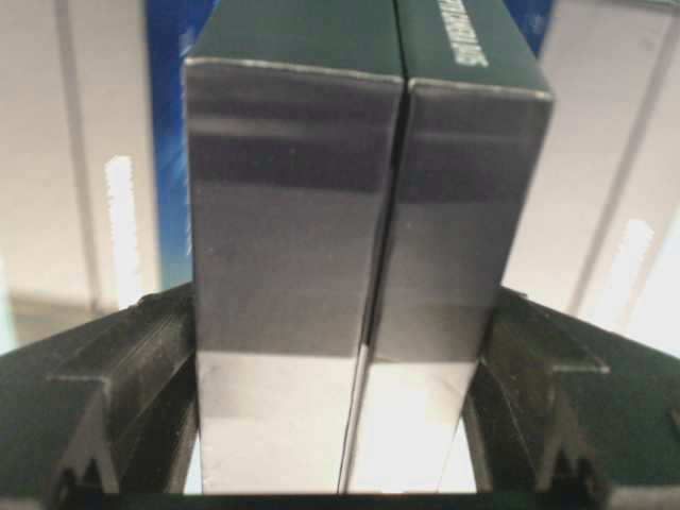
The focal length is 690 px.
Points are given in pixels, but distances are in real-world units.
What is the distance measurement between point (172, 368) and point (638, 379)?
0.239 ft

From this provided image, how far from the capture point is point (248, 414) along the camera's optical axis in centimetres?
13.0

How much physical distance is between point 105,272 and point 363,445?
0.12 m

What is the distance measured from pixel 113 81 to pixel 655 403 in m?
0.16

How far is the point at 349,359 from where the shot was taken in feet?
0.39

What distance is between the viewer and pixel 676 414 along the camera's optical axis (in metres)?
0.08

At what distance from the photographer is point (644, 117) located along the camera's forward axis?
0.18 m

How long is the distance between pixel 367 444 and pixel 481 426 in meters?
0.02

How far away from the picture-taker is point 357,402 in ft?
0.42

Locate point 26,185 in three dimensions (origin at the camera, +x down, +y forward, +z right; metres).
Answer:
(-0.023, 0.204, -0.092)

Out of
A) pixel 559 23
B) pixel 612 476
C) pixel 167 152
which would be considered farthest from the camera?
pixel 167 152

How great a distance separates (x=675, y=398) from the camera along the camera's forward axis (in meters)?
0.08

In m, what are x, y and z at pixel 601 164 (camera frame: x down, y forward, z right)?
(-0.027, 0.188, 0.072)

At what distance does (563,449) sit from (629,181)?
4.75 inches

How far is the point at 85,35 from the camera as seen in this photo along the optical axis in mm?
180

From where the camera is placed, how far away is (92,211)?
0.21 meters

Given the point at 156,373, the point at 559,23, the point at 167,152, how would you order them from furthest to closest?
the point at 167,152 > the point at 559,23 > the point at 156,373

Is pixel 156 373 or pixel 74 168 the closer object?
pixel 156 373

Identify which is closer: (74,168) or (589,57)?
(589,57)

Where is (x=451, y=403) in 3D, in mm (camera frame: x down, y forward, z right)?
(25, 127, 21)

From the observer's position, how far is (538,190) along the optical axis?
19.4 centimetres

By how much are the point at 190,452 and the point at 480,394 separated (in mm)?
56
